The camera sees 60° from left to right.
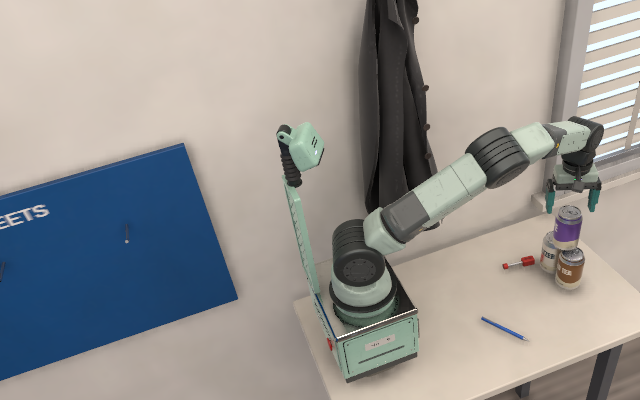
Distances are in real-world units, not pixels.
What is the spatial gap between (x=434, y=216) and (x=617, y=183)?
102.4 centimetres

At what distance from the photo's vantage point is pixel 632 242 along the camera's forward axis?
2177 millimetres

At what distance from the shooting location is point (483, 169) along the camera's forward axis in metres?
1.109

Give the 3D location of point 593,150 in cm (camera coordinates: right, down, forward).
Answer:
(64.8, -11.7, 131.0)

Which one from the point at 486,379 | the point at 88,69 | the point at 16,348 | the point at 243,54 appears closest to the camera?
the point at 88,69

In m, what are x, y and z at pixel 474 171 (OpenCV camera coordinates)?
(0.311, -0.057, 1.116)

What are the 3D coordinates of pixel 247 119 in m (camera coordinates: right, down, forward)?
(-0.178, -0.198, 1.358)

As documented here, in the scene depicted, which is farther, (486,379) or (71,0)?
(486,379)

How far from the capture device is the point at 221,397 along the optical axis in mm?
1916

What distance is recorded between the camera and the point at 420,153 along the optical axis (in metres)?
1.383

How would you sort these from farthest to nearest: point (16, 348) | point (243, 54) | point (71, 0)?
point (16, 348) → point (243, 54) → point (71, 0)

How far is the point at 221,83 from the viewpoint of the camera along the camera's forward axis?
4.220 feet

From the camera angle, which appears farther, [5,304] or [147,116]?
[5,304]

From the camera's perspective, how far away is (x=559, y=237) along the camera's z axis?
1492 mm

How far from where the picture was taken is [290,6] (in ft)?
4.058

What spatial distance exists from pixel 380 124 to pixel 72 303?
937 mm

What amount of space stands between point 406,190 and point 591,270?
0.643 meters

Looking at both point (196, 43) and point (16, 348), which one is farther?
point (16, 348)

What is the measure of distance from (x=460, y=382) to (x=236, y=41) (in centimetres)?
98.9

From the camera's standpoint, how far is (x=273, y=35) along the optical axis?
1.261m

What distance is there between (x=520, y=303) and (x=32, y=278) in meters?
1.301

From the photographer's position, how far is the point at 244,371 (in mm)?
1878

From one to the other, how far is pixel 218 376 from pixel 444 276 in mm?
820
